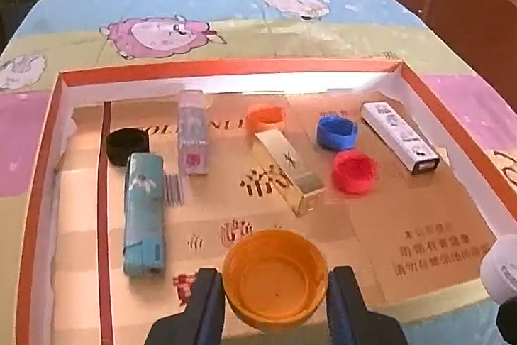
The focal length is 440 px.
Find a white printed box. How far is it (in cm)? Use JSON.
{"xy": [400, 138], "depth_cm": 31.9}
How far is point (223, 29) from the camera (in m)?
0.46
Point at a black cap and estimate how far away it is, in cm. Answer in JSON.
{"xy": [128, 145], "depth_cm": 27.2}
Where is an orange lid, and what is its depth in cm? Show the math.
Pixel: (275, 278)
Endpoints: (267, 229), (284, 329)
Size in pixels = sqrt((284 - 267)^2 + (329 - 229)^2) = 101 px
Real size: about 3.0 cm
Depth = focal length * real size / size in pixels = 440 * 3.0 / 101 = 13.1 cm
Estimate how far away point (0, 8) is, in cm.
143.9
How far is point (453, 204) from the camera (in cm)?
29.1
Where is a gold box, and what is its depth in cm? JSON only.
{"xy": [289, 172], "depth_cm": 26.2}
